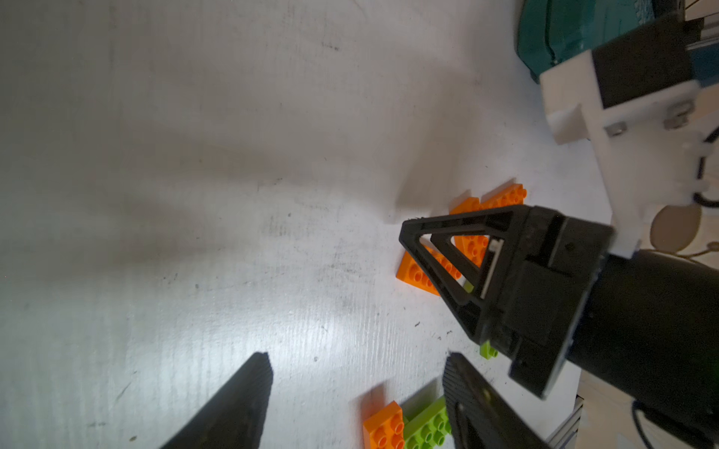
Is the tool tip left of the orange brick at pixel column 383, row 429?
yes

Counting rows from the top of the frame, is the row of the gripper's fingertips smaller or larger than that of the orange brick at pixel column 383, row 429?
smaller

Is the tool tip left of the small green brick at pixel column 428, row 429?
yes

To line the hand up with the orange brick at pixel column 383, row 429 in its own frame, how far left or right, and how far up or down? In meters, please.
right: 0.019 meters, down: 0.125 meters

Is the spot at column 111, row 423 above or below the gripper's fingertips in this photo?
below

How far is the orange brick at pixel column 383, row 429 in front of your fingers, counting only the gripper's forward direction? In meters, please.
0.040 meters

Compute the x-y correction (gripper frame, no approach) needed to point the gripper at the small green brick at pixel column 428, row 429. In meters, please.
right: 0.061 meters, down: 0.157 meters

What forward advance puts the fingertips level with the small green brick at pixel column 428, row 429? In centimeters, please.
5.5 centimeters

